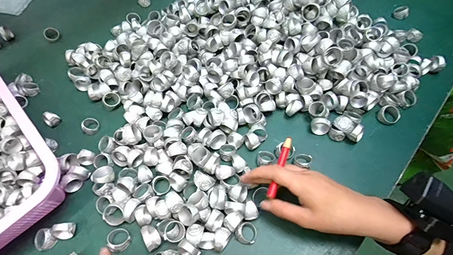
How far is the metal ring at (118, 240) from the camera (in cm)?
32.0
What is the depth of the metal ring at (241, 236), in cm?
31.9
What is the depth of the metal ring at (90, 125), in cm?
41.2
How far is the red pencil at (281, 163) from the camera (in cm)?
30.5
